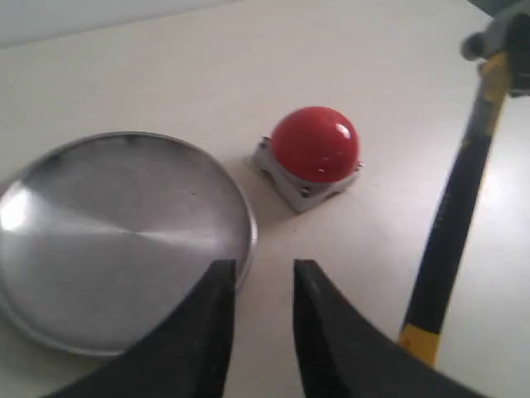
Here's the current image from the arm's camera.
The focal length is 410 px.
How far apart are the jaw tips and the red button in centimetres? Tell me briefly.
Around 26.4 centimeters to the red button.
